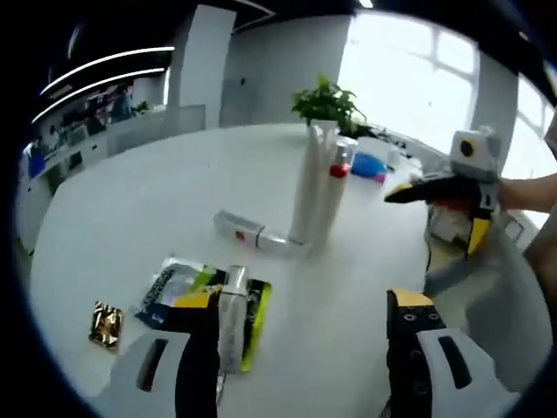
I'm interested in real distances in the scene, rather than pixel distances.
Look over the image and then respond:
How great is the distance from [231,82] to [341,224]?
3.333 meters

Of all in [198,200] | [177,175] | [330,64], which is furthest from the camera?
[330,64]

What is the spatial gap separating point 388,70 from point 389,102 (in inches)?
16.97

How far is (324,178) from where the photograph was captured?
0.210 meters

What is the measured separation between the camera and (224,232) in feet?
0.915

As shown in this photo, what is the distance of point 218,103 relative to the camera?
221.8 centimetres

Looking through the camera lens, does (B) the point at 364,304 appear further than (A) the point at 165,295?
Yes

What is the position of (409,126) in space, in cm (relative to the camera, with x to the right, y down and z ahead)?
(130.2, -101.1, 166.3)

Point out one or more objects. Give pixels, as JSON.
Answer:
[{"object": "gold sachet", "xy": [105, 323]}]

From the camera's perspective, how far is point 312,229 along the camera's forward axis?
248 millimetres

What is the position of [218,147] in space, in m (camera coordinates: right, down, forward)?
(-0.309, -0.263, 0.646)

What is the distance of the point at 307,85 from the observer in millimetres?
2048

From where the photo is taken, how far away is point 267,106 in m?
2.446

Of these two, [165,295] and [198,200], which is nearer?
[165,295]

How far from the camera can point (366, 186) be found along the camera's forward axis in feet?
1.766

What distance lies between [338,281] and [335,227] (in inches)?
4.85

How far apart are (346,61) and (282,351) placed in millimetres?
2613

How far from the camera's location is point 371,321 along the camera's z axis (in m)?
0.190
